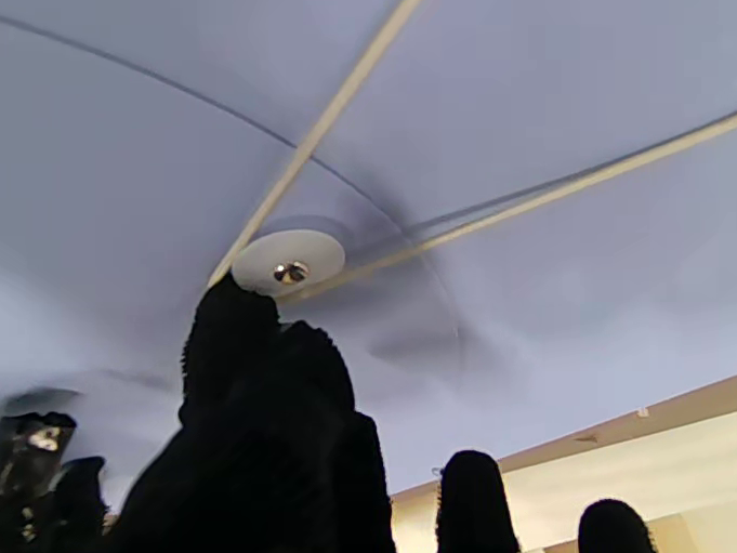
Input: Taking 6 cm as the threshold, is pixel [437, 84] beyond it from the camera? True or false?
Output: true
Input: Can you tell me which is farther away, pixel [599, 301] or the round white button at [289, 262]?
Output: pixel [599, 301]
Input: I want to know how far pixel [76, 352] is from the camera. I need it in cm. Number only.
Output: 14.3
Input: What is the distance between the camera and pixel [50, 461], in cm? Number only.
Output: 14.6
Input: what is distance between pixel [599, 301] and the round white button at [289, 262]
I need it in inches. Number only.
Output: 3.2
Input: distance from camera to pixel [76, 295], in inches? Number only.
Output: 5.0
